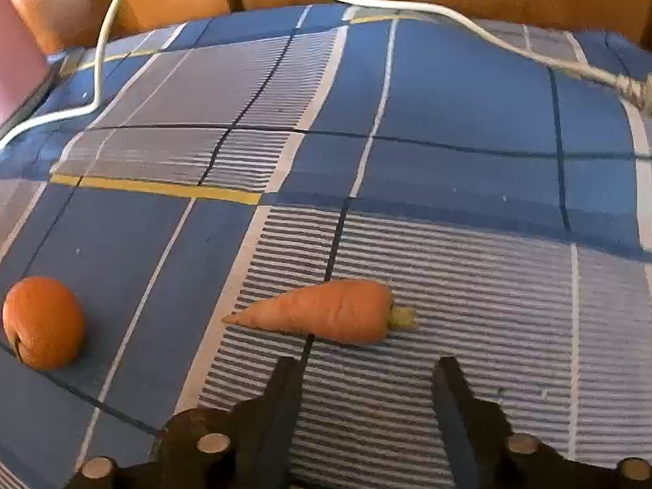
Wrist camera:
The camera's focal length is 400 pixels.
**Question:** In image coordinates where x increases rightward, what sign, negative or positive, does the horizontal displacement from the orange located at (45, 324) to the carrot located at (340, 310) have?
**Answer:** positive

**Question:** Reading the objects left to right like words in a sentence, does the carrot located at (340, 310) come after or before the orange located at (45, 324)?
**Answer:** after

